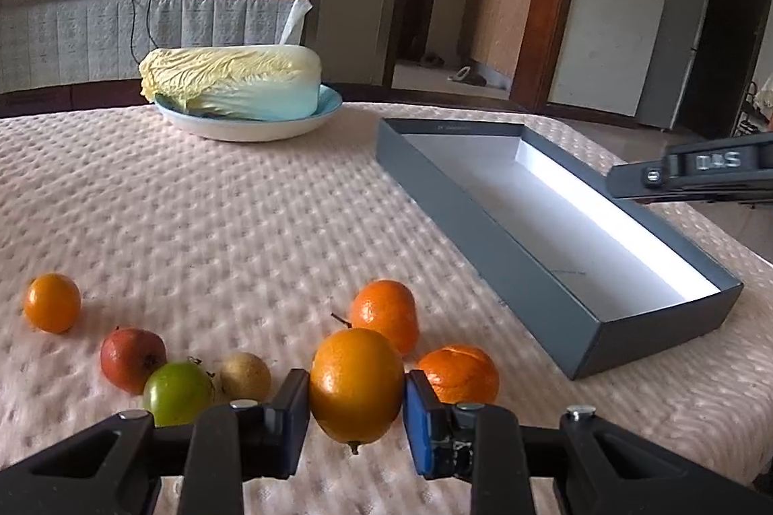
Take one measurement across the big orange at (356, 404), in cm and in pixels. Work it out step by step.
Real span ≈ 3.7 cm
Edge pixels: (356, 328), (356, 451)
Span in pixels = 451 - 328 = 123 px
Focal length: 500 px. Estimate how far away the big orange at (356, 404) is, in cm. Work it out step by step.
Depth = focal length · real span / span in pixels = 500 · 3.7 / 123 = 15.0 cm
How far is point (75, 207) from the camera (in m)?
0.340
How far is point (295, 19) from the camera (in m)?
1.612
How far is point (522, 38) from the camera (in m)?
2.822
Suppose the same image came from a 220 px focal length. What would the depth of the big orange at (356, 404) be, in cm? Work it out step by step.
Depth = focal length · real span / span in pixels = 220 · 3.7 / 123 = 6.6 cm
